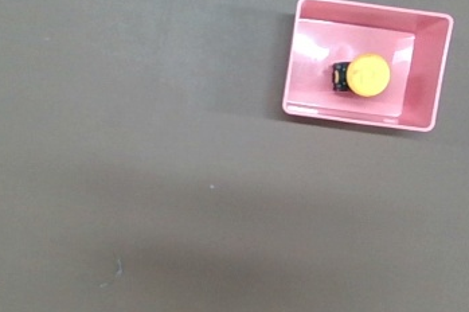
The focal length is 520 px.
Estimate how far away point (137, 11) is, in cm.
54.8
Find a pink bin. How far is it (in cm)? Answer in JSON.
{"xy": [335, 28], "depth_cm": 54.6}
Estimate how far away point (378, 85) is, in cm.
45.4
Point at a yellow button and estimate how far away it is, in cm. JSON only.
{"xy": [367, 75], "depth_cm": 45.2}
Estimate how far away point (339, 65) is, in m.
0.515
